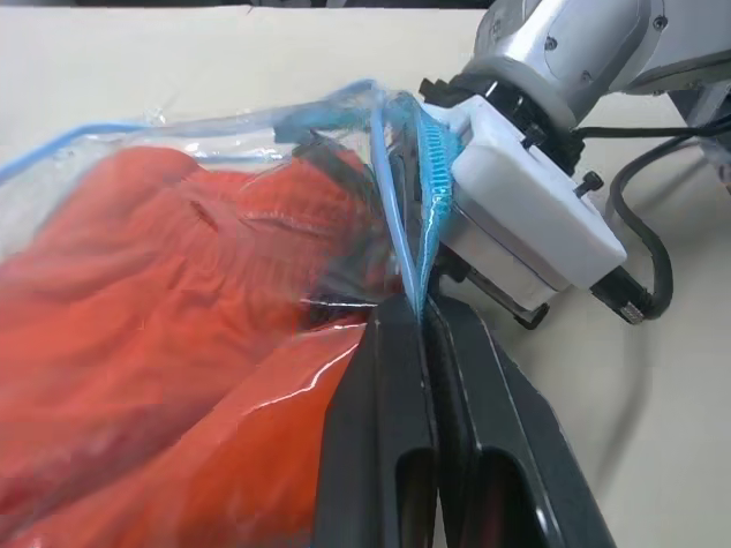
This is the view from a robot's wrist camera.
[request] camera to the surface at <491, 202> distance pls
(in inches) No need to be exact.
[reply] 4in.
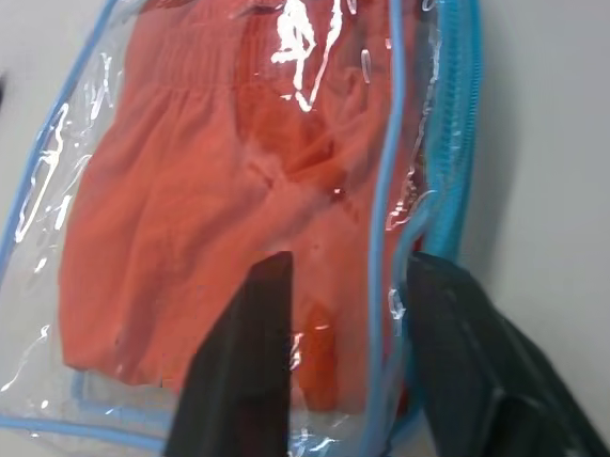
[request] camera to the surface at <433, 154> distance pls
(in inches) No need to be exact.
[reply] 5in.
